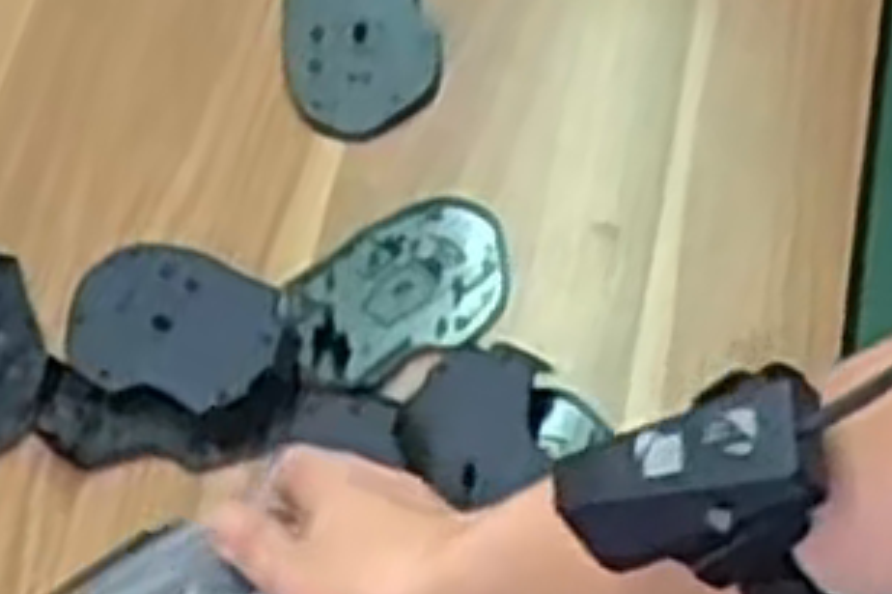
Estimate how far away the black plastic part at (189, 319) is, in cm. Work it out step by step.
Edge pixels: (71, 301), (279, 352)
True size ≈ 9.7 cm
Size in the image = √((279 − 71)² + (352 − 301)²) = 214 px
Focal length ≈ 1900 px
Depth = focal length × true size / size in the image = 1900 × 9.7 / 214 = 86.1 cm
